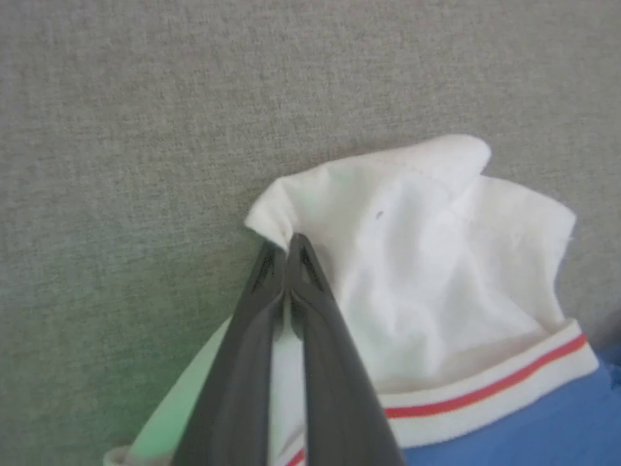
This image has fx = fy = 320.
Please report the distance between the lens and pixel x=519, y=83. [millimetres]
Estimated at 113 millimetres.
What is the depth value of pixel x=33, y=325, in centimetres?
7 centimetres, roughly.
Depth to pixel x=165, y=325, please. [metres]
It's roughly 0.08 metres from the lens.
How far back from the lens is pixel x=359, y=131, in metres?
Looks like 0.10 metres.
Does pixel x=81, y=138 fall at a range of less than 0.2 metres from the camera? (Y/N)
Y
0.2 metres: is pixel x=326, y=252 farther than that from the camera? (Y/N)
N
